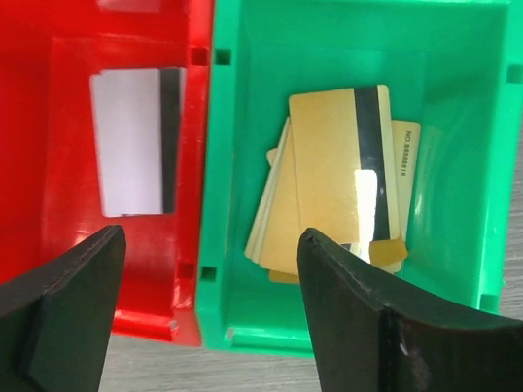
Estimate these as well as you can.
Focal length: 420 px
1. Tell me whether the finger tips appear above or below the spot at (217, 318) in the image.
Above.
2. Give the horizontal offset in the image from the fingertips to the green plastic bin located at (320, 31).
2 inches right.
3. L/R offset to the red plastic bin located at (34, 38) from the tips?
4 inches left.
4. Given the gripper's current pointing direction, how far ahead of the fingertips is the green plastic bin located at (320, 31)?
4 inches.
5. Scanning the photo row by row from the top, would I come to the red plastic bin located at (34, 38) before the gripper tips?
Yes.
